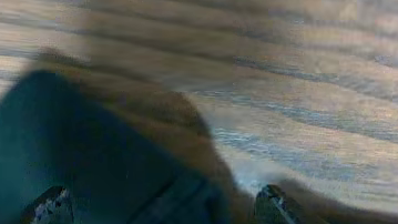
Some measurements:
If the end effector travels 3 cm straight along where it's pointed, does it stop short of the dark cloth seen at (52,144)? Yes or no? yes
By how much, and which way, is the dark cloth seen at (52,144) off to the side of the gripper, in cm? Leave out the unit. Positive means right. -4.2
